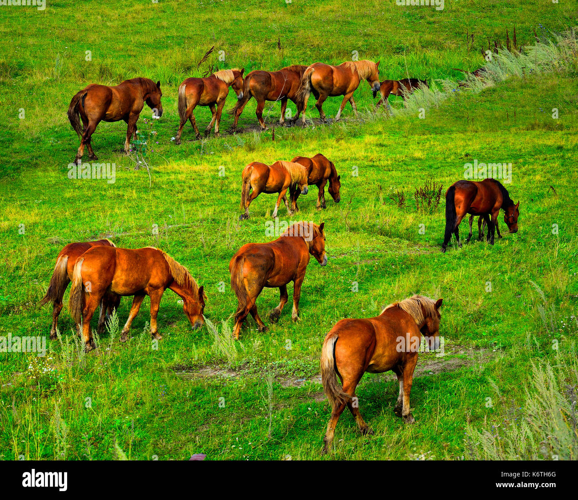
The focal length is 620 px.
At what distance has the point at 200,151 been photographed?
72.1 feet

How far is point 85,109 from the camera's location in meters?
20.4

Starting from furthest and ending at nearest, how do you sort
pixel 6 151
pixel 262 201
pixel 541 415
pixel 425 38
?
pixel 425 38 → pixel 6 151 → pixel 262 201 → pixel 541 415

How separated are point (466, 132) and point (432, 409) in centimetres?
1793

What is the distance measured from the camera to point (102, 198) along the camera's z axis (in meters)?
17.8

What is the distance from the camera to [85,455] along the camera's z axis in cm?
670

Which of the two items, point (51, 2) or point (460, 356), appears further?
point (51, 2)

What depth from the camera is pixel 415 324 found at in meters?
7.50

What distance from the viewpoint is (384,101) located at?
91.4 feet

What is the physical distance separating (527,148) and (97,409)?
58.2 feet

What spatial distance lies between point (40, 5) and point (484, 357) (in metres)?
37.4

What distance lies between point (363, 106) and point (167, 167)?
1205 centimetres

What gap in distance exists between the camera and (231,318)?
10.5m

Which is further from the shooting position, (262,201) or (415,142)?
(415,142)

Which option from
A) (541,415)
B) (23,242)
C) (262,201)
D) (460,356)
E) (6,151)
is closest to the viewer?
(541,415)

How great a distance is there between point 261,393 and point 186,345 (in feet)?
6.88

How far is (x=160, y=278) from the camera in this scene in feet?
32.6

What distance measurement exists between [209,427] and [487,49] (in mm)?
31955

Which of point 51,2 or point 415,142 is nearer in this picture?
point 415,142

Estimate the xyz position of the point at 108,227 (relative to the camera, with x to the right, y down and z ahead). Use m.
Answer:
(-4.35, -0.55, 15.02)

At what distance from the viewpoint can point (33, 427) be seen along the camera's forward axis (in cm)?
698

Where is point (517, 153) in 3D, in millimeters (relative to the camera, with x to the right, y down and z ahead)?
(7568, -3198, 20641)

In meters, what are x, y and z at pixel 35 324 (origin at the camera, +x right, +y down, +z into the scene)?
(-4.22, 1.24, 10.35)
